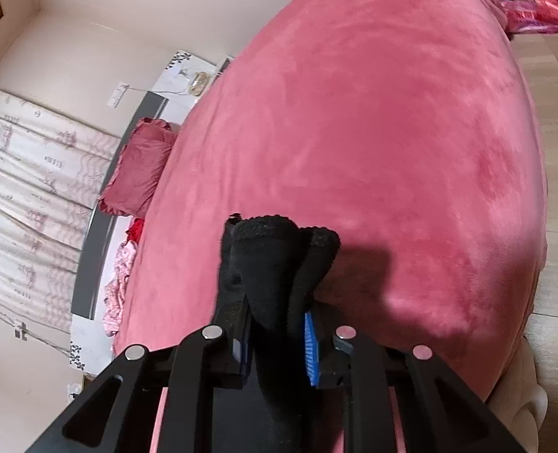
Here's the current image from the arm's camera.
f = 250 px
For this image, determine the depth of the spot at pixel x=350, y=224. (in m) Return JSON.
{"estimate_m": 0.198}
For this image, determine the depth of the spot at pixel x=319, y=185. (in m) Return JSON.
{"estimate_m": 0.254}
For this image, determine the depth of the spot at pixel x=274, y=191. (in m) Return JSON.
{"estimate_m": 0.320}
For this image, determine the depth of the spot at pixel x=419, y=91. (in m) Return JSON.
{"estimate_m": 0.175}
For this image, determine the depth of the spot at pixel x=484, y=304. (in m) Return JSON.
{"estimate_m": 0.093}
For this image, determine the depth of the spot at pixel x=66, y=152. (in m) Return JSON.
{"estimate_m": 1.436}
